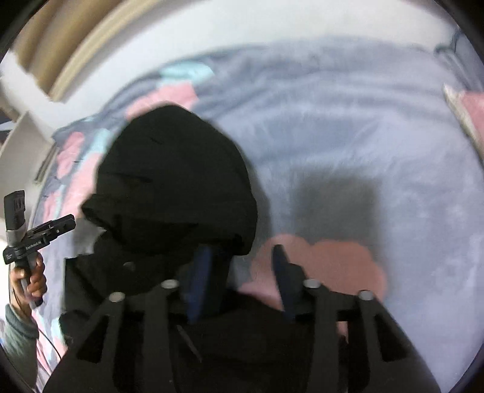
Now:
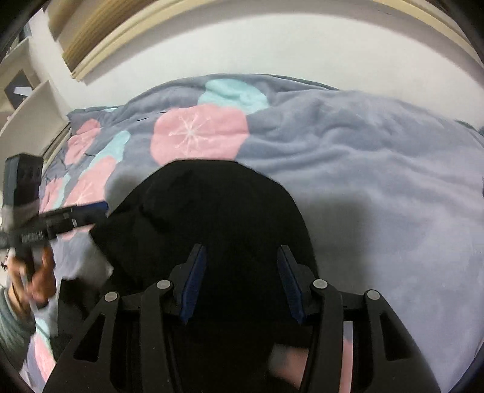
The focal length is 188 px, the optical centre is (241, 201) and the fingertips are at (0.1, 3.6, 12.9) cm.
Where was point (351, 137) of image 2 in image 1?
[278, 72]
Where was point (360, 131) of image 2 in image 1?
[286, 65]
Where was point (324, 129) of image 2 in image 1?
[255, 74]
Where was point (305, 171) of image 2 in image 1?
[240, 108]
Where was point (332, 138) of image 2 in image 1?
[261, 77]
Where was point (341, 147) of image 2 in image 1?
[270, 82]
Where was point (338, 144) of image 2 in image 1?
[267, 81]
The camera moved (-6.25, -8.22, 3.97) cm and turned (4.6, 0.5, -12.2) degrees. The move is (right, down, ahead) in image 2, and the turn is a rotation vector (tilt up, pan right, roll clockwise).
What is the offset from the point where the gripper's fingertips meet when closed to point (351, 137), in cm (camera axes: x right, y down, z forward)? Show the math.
Same point in image 1: (278, 72)
Lens distortion: too large to triangulate
Depth by eye ≈ 23.7 cm
Right of the camera ≈ 16.7 cm
Down from the camera ≈ -9.7 cm
From the fingertips = (right, down, depth) - fingertips = (16.7, -9.7, 23.7) - (0.1, 3.6, 12.9) = (16.6, -13.3, 10.8) cm
Would closing now pinch that exact spot? no
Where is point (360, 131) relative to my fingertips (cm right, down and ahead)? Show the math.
Same point in image 1: (286, 65)
Lens distortion: too large to triangulate
Depth by eye ≈ 23.5 cm
Right of the camera ≈ 18.5 cm
Down from the camera ≈ -10.9 cm
From the fingertips = (right, down, depth) - fingertips = (18.5, -10.9, 23.5) - (0.1, 3.6, 12.9) = (18.4, -14.5, 10.6) cm
Would closing now pinch that exact spot? no
